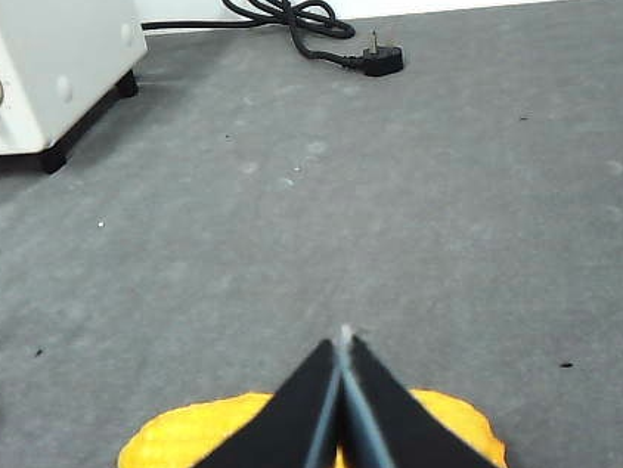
Checking: how far is the surface at (541, 288) from my camera right now (mm)? Number only.
319
what is distance of the surface at (586, 40) to the camera
In mm, please. Number only.
585
Give the depth of the surface at (14, 318) relative to the camera. In mm, please. Number only.
363
